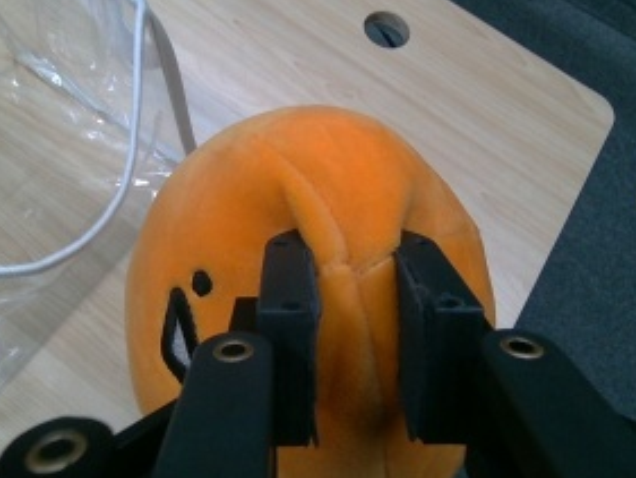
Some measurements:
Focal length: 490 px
Q: Range to pixel <351, 343> (centimetres)?
A: 8.9
Q: camera to the orange plush toy at <324, 189> distance pls
[centimetres]
A: 10.3
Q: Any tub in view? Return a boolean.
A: False
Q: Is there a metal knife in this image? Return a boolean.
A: False
